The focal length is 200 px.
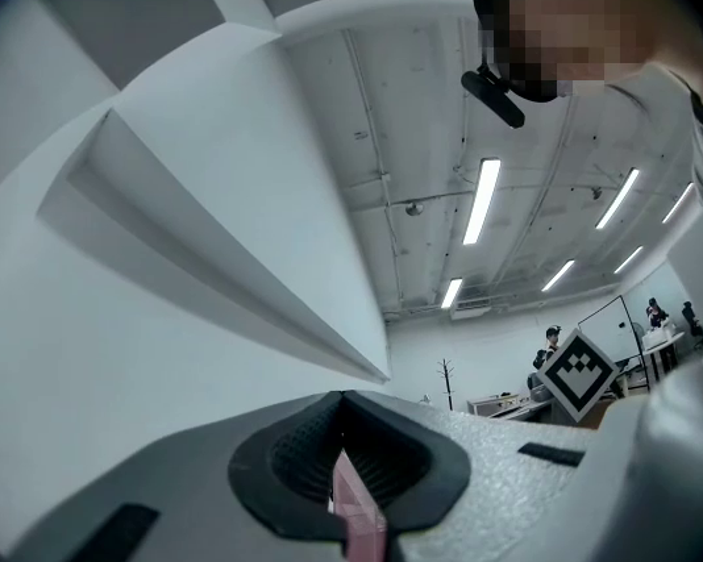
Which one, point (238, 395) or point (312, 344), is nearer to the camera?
point (238, 395)

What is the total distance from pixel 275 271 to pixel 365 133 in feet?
5.62

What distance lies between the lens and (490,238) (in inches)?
129.28

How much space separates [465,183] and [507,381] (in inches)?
191.90

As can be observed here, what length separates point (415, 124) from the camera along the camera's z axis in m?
1.71

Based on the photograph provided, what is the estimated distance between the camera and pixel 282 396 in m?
0.71

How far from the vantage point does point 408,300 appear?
4.81 meters

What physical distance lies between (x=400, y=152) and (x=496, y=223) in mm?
2214

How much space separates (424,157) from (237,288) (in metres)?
2.32

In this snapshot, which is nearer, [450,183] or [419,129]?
[419,129]

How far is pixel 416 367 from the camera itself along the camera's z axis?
4732 millimetres

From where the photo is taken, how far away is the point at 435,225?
112.98 inches

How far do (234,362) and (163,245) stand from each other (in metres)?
0.39

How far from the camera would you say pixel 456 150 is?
188.9cm

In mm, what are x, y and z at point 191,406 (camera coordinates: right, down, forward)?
(-385, 301, 341)

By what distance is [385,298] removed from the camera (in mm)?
4397

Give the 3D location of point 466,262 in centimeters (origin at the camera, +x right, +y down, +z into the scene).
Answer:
(238.7, -40.2, 386.4)

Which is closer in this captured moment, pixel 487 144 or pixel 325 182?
pixel 325 182

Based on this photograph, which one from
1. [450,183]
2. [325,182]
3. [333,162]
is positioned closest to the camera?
[325,182]

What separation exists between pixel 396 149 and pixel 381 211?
0.73m

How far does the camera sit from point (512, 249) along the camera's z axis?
3.47 m

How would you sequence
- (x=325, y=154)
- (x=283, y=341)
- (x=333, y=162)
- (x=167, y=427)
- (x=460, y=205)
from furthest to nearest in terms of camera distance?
1. (x=460, y=205)
2. (x=333, y=162)
3. (x=325, y=154)
4. (x=283, y=341)
5. (x=167, y=427)

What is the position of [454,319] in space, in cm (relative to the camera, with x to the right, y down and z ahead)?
(274.1, 97.8, 492.7)
